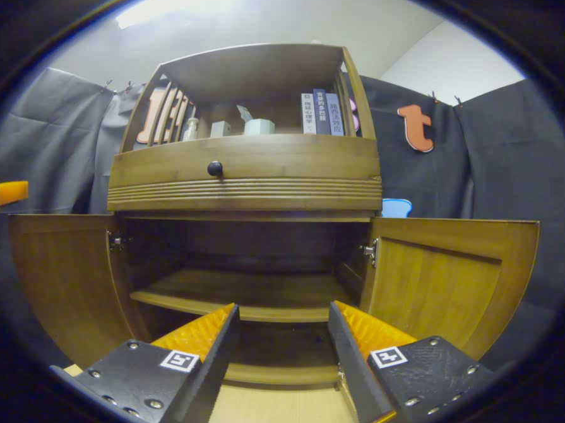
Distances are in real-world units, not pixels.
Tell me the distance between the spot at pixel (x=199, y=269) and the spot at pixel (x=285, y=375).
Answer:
Around 49.9 cm, point to point.
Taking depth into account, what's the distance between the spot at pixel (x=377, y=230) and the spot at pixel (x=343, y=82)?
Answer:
That's roughly 57.5 cm.
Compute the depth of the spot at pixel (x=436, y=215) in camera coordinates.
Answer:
About 73.6 cm.
